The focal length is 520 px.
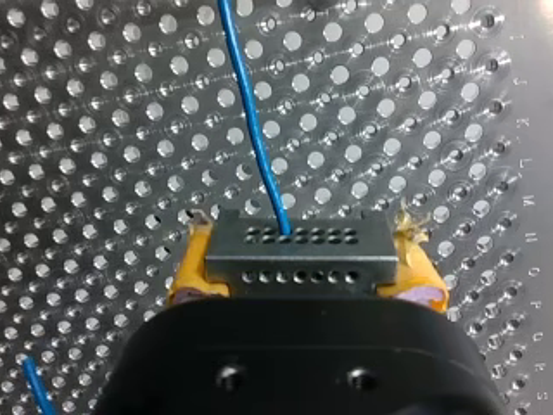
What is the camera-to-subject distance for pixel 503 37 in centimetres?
23.9

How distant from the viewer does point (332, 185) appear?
0.277 metres

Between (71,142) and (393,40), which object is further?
(71,142)

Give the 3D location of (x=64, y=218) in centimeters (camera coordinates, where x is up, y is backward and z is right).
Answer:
(-0.7, -31.4, -12.5)

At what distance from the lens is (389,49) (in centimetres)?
25.0

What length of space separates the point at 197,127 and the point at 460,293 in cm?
17.0

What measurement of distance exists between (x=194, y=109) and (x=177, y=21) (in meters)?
0.044

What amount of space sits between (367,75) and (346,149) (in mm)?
39

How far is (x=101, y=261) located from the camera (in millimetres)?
321

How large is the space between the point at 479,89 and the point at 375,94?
0.050 metres

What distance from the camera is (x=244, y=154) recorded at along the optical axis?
0.919 feet

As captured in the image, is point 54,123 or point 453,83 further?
point 54,123

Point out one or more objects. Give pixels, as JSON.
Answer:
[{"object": "connector", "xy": [299, 255]}, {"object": "blue cable", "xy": [249, 113]}]

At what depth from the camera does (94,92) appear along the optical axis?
284mm

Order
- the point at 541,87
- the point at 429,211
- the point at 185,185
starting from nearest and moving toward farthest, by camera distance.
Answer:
the point at 541,87 → the point at 429,211 → the point at 185,185

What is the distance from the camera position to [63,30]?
0.908ft

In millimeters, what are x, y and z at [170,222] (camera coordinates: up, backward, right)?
(-8, -301, -61)

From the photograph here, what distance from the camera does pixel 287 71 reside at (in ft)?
0.859
